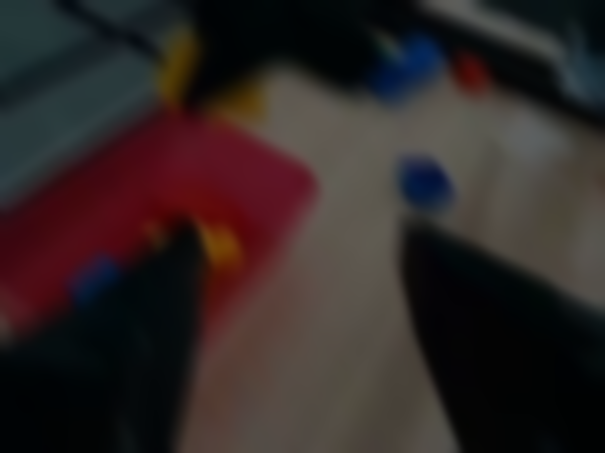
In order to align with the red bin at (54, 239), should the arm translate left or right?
Left
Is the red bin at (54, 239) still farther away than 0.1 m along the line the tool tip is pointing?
Yes
